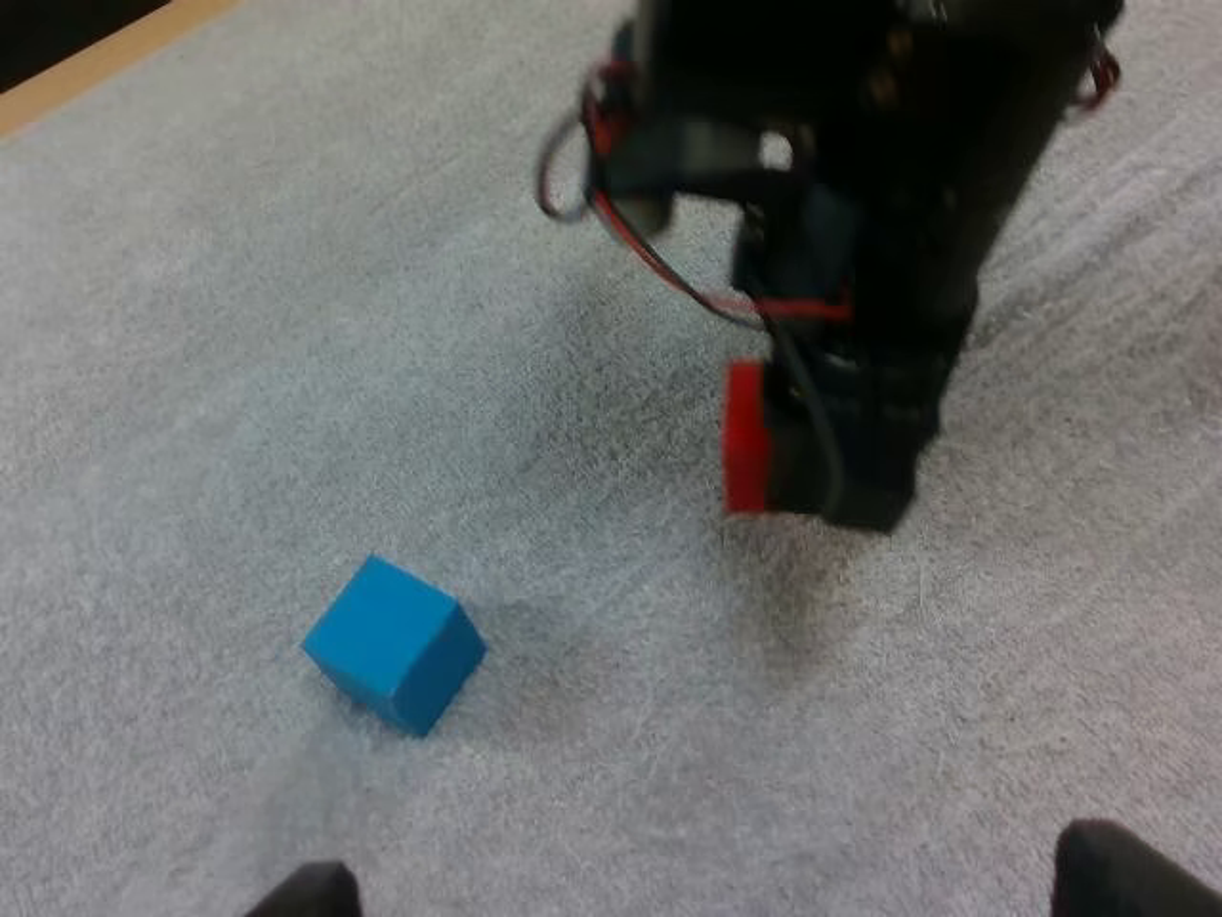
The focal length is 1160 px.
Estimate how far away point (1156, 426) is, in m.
0.33
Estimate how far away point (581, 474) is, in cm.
34.2
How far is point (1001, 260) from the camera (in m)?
0.37
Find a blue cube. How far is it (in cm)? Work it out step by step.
Location: (396, 640)
Endpoints: (337, 598), (458, 689)
Apparent size = sqrt((458 - 337)^2 + (689 - 598)^2) = 151 px
Physical size ≈ 3.9 cm
Distance from the camera = focal length * physical size / apparent size = 1160 * 3.9 / 151 = 30.0 cm
